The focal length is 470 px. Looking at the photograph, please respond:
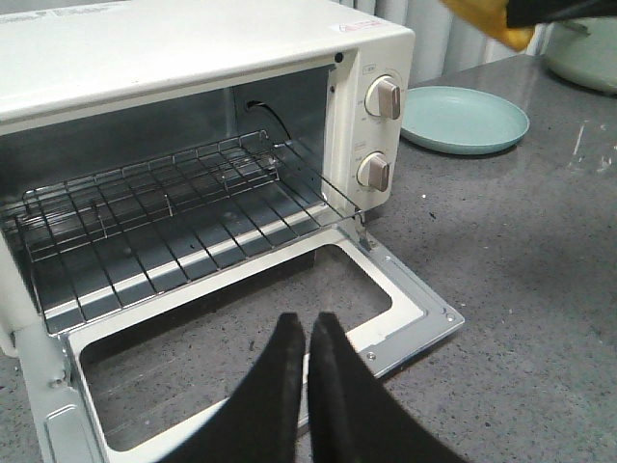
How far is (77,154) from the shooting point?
44.5 cm

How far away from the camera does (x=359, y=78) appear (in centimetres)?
37.4

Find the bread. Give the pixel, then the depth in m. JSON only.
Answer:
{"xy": [486, 20], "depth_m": 0.241}

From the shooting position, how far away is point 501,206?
0.53m

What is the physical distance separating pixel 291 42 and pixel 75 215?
27.0cm

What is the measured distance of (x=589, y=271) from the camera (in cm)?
45.2

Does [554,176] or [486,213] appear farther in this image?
[554,176]

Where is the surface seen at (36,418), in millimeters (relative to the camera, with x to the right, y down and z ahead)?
(-164, 124, 289)

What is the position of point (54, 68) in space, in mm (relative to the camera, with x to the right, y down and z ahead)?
(-159, -89, 299)

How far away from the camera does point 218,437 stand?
2.55 inches

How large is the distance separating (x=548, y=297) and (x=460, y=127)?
321mm

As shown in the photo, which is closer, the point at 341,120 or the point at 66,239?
the point at 341,120

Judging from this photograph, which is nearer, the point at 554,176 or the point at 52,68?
the point at 52,68

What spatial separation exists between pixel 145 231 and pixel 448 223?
30.9 centimetres

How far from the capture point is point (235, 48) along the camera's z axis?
337 mm

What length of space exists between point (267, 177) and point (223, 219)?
0.275 ft

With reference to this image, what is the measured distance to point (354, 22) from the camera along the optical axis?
0.39 meters

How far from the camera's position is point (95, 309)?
14.07 inches
